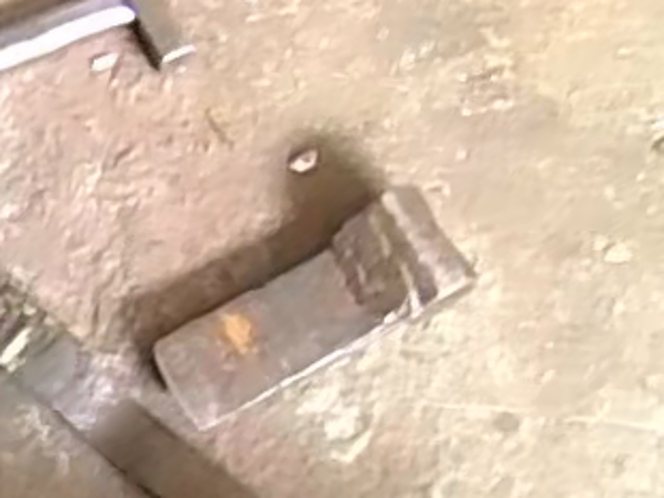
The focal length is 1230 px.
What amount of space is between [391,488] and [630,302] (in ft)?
0.523

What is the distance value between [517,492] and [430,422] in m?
0.053

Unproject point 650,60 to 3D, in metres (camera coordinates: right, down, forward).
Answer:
(0.176, -0.104, 0.698)

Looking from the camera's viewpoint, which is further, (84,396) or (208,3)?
(208,3)

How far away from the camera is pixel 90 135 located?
0.665 m

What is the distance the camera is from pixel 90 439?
1.972 ft

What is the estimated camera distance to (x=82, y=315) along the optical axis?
625mm

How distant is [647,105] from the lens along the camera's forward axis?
2.260 ft

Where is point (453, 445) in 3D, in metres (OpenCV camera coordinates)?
(0.060, 0.097, 0.615)

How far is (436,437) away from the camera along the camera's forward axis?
2.023 feet

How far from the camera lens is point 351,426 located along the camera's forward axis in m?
0.614

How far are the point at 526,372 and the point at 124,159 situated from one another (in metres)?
0.239

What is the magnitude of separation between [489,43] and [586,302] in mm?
156

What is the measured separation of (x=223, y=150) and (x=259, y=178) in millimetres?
26

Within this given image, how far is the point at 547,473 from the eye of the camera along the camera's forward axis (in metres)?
0.614

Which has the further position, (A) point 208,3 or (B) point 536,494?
(A) point 208,3

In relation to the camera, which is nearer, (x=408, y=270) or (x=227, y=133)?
(x=408, y=270)

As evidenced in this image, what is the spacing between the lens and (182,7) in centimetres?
69.4

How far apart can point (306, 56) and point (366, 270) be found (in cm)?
14.4

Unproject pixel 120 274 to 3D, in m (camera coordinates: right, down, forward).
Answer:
(-0.111, 0.014, 0.639)

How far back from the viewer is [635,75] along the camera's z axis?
2.277ft
